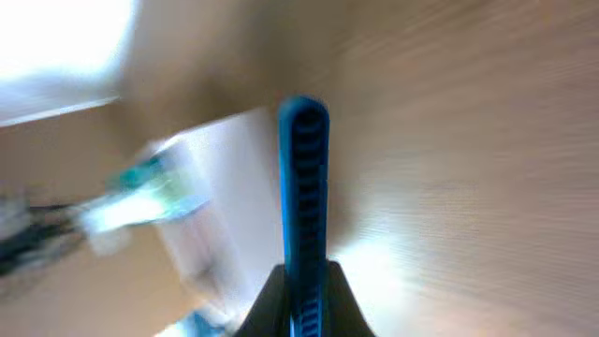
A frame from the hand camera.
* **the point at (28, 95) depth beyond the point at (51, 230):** 24.5 centimeters.
